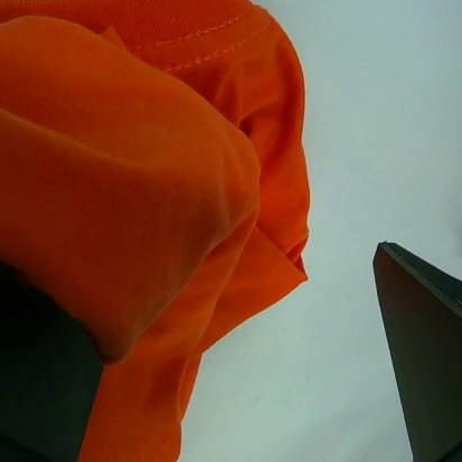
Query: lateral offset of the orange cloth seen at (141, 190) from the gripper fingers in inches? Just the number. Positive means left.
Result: +0.7
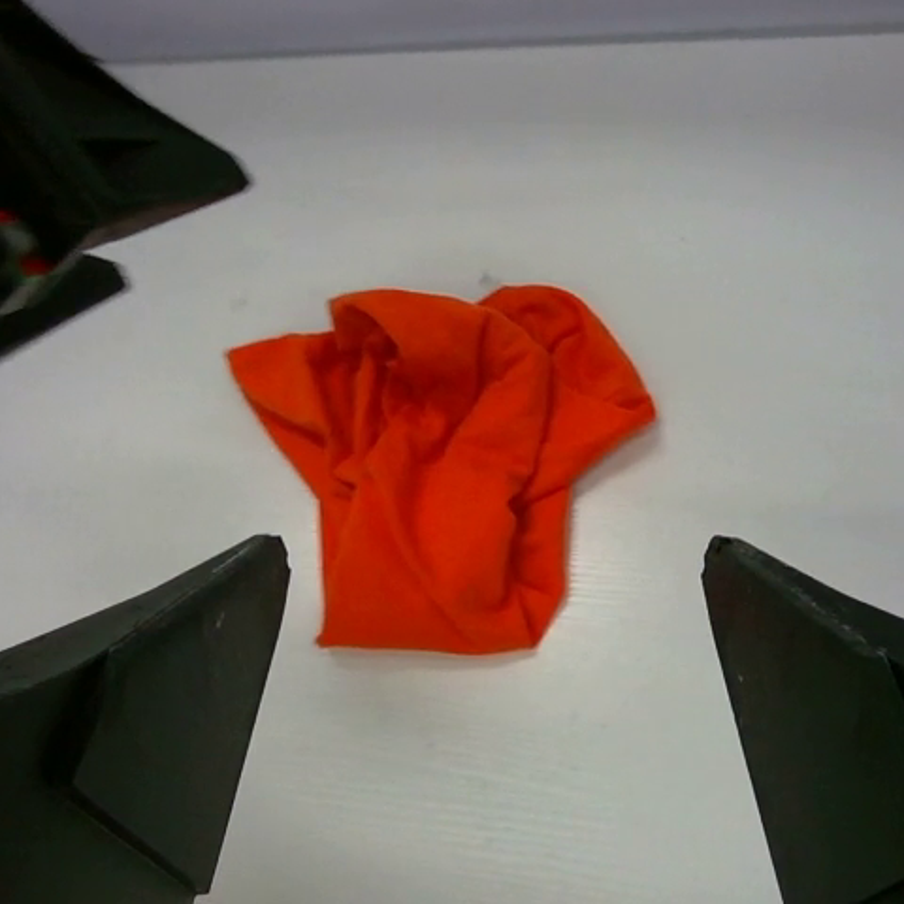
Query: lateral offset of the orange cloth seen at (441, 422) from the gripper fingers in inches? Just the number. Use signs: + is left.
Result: +1.2
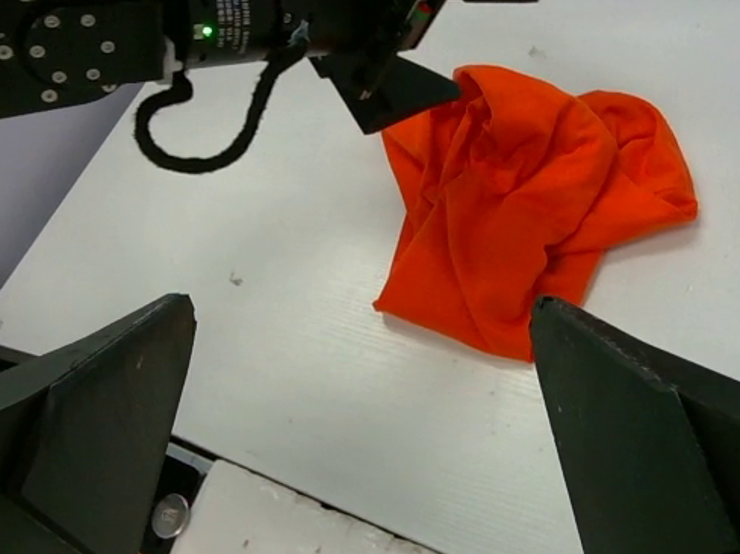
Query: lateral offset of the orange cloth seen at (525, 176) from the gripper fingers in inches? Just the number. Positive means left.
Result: -5.0
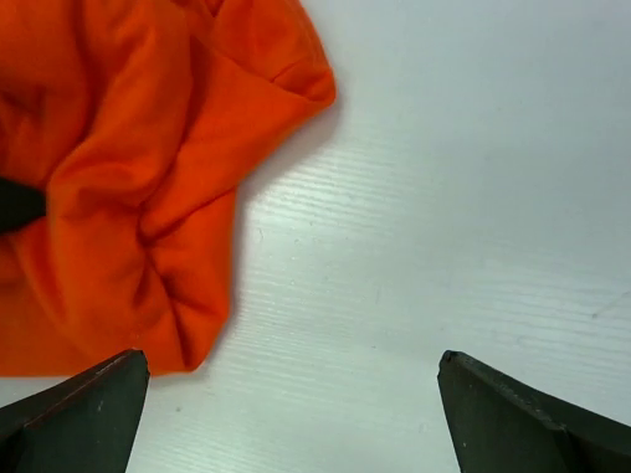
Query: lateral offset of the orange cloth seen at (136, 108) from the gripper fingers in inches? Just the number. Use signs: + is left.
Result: +2.9
